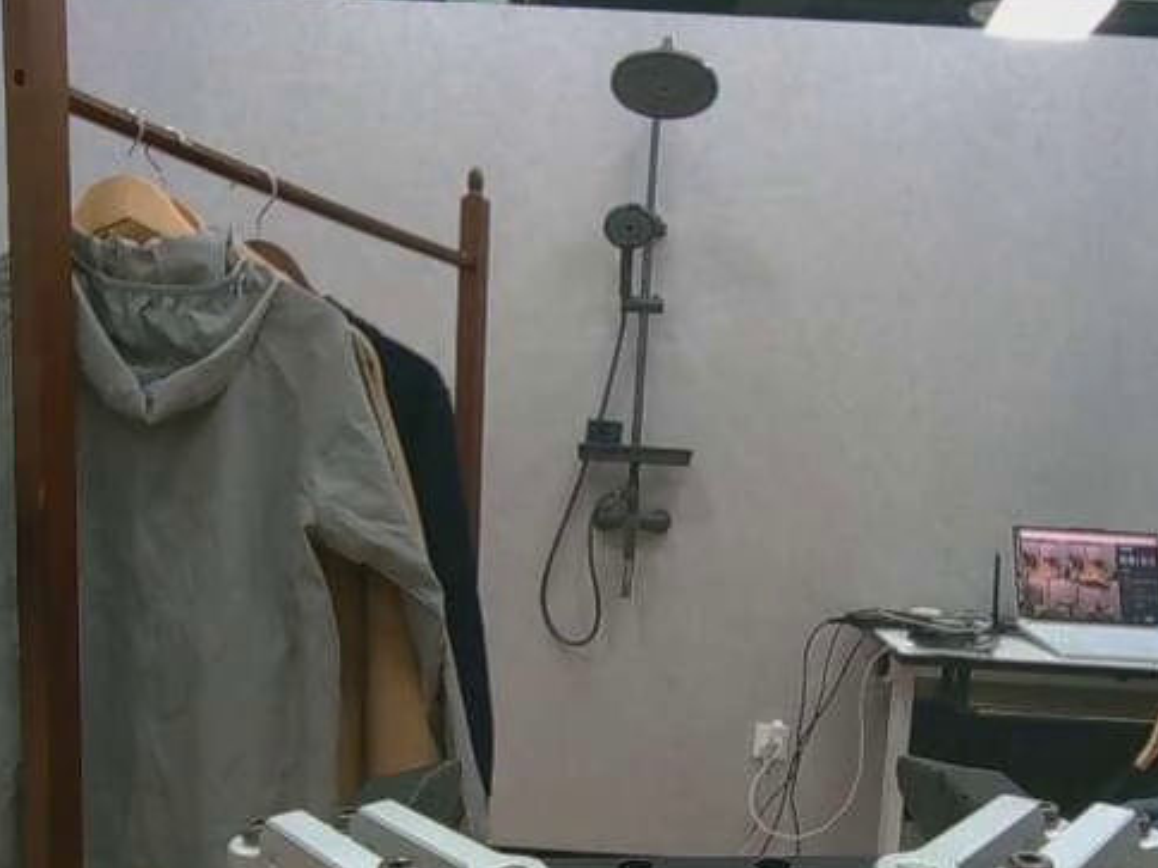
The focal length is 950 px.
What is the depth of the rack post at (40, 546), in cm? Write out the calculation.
Physical size ≈ 5.1 cm
Edges: (17, 547), (77, 546)
Size in pixels = sqrt((77 - 17)^2 + (547 - 546)^2) = 60 px
Depth = focal length * physical size / size in pixels = 950 * 5.1 / 60 = 80.8 cm
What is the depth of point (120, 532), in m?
0.964
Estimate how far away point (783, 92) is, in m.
2.300
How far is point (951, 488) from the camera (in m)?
2.381
